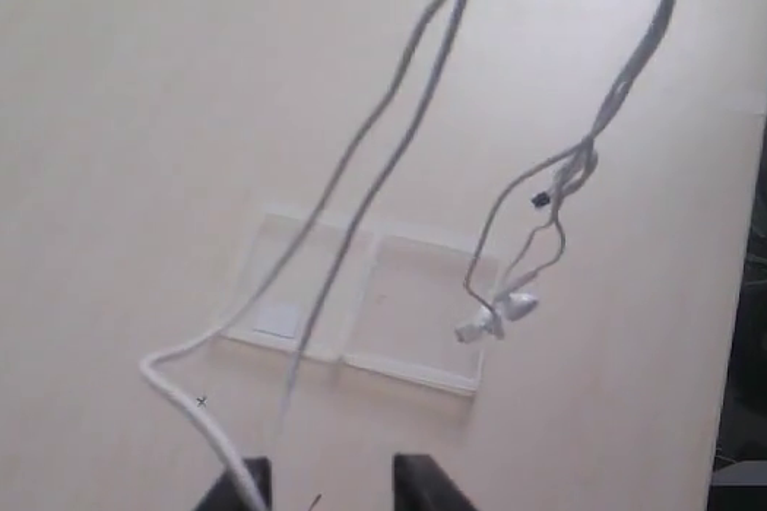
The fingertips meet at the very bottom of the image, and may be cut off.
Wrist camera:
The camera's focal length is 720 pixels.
<question>Does the small white sticker at x=279, y=317 lie on the left-hand or right-hand side of the gripper?</question>
<answer>left</answer>
<question>depth of the small white sticker at x=279, y=317
(Unit: cm)</question>
<answer>51.5 cm</answer>
